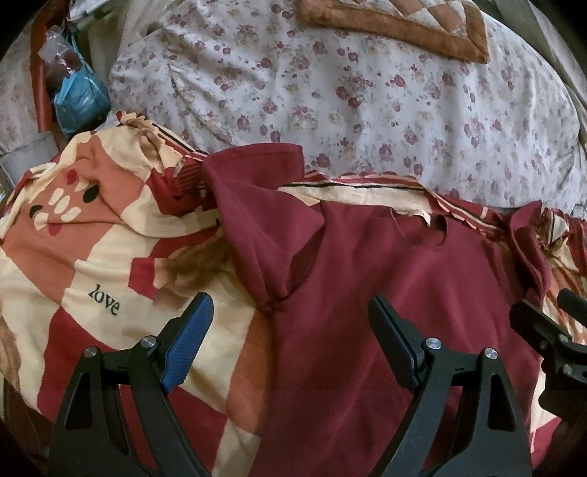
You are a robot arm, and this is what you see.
Quick one: depth of the surface at (192, 148)?
=> 398mm
Quick one: depth of the surface at (274, 120)?
=> 364mm
Quick one: depth of the surface at (258, 408)?
=> 141mm
Quick one: depth of the surface at (416, 276)?
=> 221mm
